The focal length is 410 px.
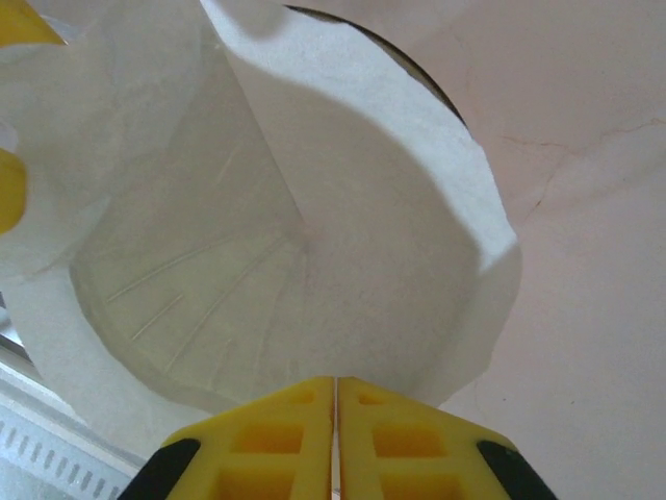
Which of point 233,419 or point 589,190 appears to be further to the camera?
point 589,190

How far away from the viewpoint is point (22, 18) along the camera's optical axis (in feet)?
0.376

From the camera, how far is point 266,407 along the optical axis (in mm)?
74

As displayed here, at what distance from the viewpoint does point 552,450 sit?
261mm

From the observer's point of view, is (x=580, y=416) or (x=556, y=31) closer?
(x=556, y=31)

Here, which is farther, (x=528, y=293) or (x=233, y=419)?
(x=528, y=293)

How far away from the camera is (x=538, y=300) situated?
9.84 inches

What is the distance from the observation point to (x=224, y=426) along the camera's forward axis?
6.8cm

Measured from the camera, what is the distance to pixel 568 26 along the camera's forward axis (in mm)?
228

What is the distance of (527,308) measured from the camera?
25.2 cm

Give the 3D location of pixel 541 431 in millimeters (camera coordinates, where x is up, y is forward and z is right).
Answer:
(-117, 260, 135)

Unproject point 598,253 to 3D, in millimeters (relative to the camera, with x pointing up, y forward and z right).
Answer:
(-2, 243, 160)

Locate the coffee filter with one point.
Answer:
[260, 260]

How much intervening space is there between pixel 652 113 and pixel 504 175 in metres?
0.087

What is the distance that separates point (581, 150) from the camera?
0.236m

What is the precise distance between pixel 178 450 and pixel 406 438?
0.038 meters

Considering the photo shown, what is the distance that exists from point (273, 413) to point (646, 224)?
260mm

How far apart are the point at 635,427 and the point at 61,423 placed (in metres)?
0.391
